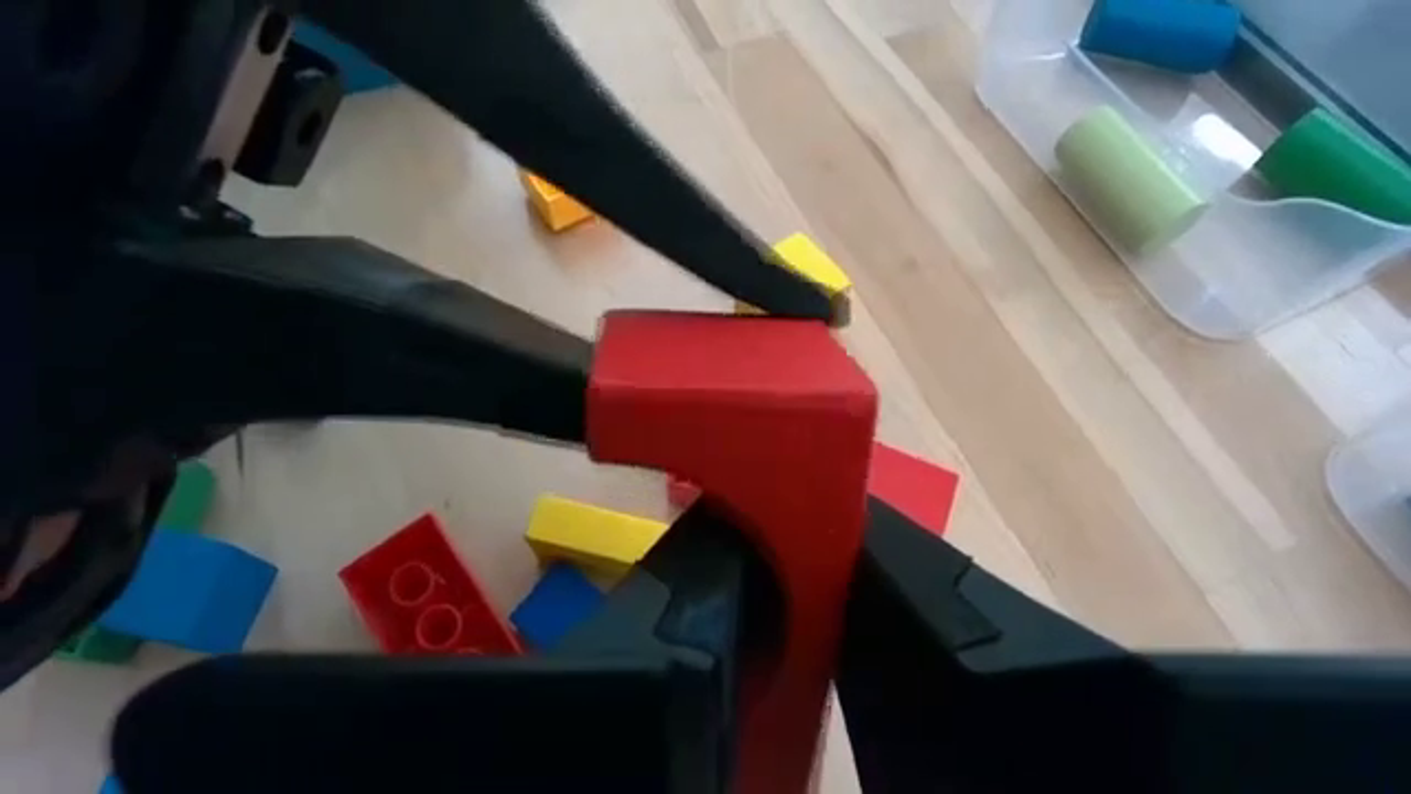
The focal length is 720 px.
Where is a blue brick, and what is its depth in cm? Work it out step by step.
Position in the image: (188, 605)
Opposite edges: (174, 644), (203, 536)
Span in the image = sqrt((203 - 174)**2 + (644 - 536)**2) = 112 px
Actual span ~ 3.1 cm
Distance = focal length * actual span / span in the image = 720 * 3.1 / 112 = 19.9 cm
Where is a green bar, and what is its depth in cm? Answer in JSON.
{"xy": [1326, 162], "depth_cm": 30.5}
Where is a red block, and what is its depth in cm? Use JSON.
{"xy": [413, 587], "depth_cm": 21.6}
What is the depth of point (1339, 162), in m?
0.30
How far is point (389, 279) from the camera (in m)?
0.08
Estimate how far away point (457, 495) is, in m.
0.25
